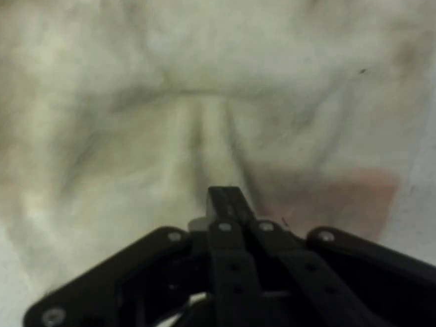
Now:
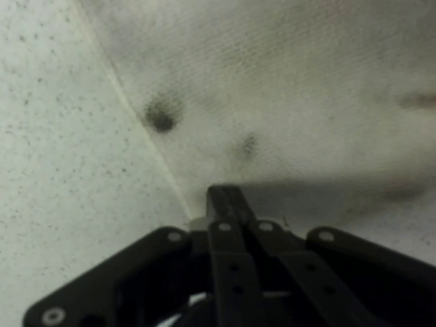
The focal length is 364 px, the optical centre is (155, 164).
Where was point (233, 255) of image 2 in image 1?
on the gripper
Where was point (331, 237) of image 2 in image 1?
on the gripper
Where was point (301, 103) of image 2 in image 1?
hidden
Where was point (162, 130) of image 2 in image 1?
hidden
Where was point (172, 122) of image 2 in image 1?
hidden
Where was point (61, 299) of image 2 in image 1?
on the gripper
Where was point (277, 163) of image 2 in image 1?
hidden
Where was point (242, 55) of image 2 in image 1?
hidden
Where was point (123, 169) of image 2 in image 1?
hidden
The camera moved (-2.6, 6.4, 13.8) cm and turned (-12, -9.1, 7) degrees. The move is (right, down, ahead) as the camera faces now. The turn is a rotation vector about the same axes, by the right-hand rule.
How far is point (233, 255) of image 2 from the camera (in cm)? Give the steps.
In image 1: it moves with the camera, so can't triangulate
Depth ≈ 10.4 cm
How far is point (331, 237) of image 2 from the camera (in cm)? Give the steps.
In image 1: it moves with the camera, so can't triangulate
Depth ≈ 11.8 cm
